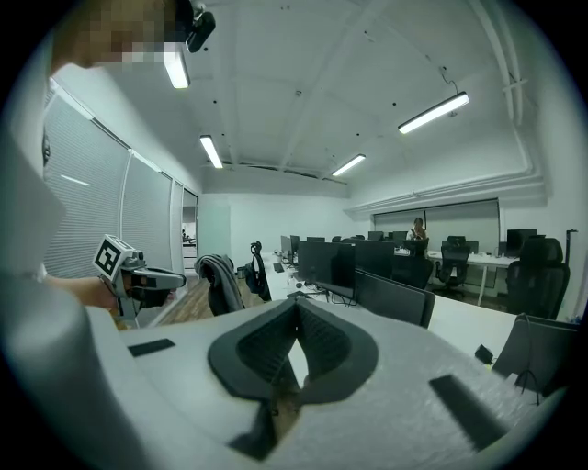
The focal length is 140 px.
Question: how far away is the spot at (320, 120) from the spot at (382, 233)
Measure in m. Reply in plain English.
Answer: A string stretched from the spot at (382, 233) to the spot at (320, 120) would measure 3.51 metres.

Question: Depth check: which is nearer the camera, the spot at (320, 120) or the spot at (381, 275)? Reply in plain English.
Answer: From the camera's viewpoint, the closer of the spot at (320, 120) and the spot at (381, 275) is the spot at (381, 275).

Question: In terms of distance from the camera, does the spot at (260, 167) exceed the spot at (382, 233)? Return a boolean.
Answer: True

Question: Need depth of the spot at (391, 200) from the camera. Measure in m. Reply in plain English.
Answer: Relative to the camera, the spot at (391, 200) sits at a depth of 3.19 metres.

Question: Give me the depth of the spot at (252, 182). Measure in m. Reply in plain English.
Answer: The spot at (252, 182) lies at roughly 4.31 metres from the camera.

Question: distance camera the spot at (294, 162)
Measure in m. Reply in plain English.
Answer: The depth of the spot at (294, 162) is 4.35 metres.

